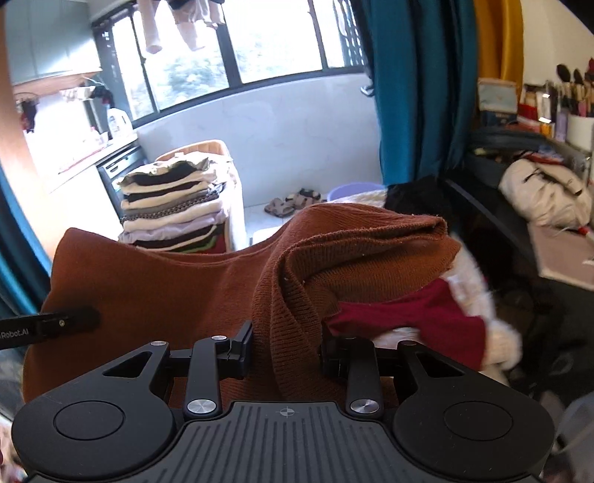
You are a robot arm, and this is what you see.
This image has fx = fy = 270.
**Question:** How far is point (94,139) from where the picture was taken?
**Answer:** Looks like 6.2 ft.

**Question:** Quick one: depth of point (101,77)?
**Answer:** The camera is 5.9 ft from point (101,77).

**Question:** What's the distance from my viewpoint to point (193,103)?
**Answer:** That's 6.8 ft.

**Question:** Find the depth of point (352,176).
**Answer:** 7.5 ft from the camera.

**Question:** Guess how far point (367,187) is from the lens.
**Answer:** Estimated at 6.6 ft.

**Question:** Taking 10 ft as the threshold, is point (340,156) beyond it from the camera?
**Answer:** nope

